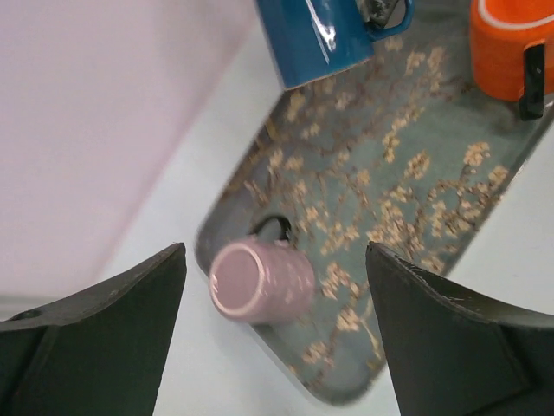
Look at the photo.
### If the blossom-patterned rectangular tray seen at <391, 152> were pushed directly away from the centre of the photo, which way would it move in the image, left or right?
right

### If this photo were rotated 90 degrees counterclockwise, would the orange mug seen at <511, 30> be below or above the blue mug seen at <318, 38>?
above

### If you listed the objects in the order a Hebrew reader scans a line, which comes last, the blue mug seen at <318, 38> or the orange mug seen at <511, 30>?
the blue mug

